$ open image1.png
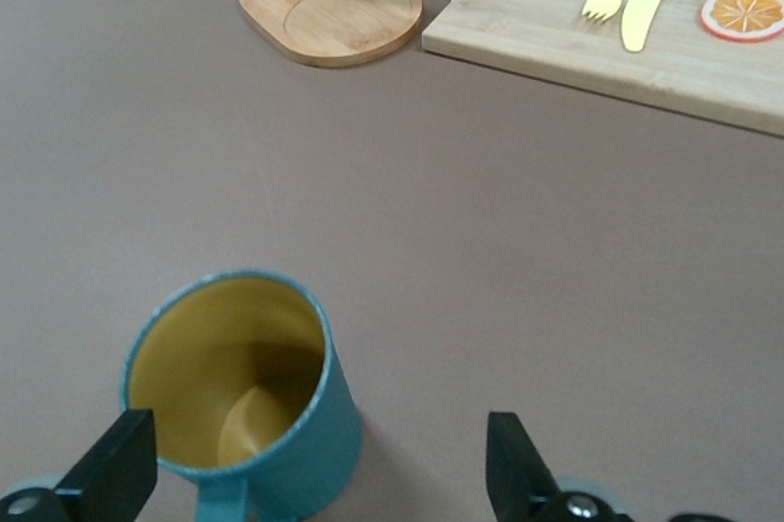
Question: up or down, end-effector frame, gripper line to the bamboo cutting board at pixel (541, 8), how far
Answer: Up 8.7 in.

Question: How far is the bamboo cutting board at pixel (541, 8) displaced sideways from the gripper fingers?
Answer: Right 6.4 in.

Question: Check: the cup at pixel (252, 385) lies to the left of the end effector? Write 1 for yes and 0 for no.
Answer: 1

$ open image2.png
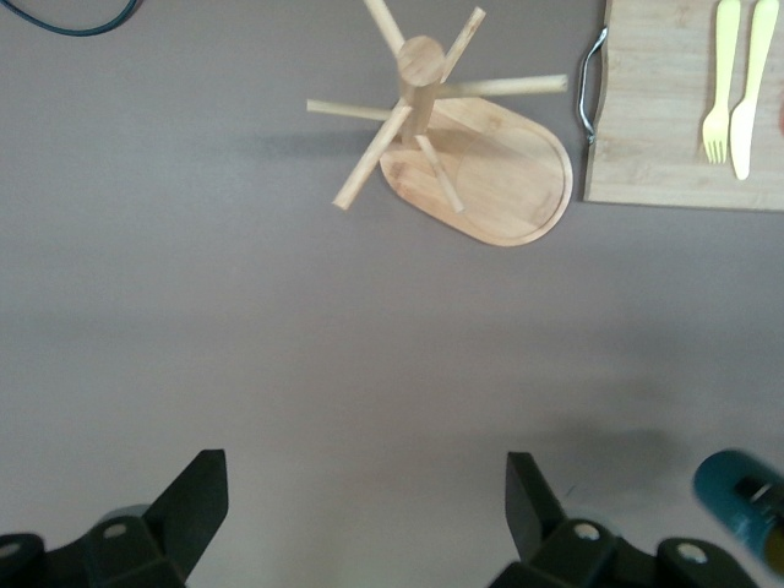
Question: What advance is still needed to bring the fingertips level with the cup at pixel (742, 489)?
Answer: 10.4 in.

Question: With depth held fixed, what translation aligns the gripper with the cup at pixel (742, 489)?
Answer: Right 13.1 in; down 5.5 in.

